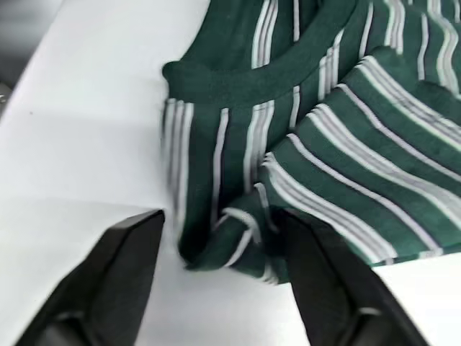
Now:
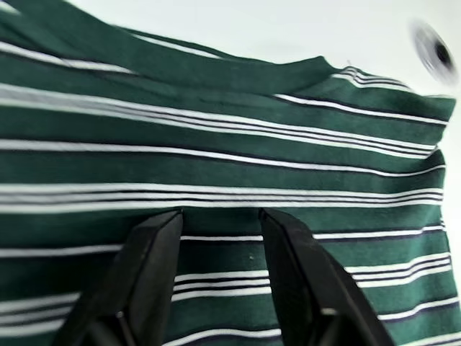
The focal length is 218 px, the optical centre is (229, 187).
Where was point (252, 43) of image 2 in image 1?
out of view
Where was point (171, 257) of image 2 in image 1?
on the gripper
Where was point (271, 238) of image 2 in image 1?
on the gripper
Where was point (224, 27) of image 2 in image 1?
out of view
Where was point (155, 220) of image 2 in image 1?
on the gripper
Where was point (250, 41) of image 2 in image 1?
out of view
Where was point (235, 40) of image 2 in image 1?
out of view
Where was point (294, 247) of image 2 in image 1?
on the gripper
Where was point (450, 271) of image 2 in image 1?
out of view
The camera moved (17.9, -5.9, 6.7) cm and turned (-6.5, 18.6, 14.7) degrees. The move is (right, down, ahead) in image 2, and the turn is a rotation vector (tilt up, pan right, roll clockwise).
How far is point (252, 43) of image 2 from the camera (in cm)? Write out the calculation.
In image 1: out of view, so can't triangulate
Depth ≈ 12.7 cm
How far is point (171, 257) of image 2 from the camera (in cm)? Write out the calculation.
In image 1: it moves with the camera, so can't triangulate
Depth ≈ 8.0 cm
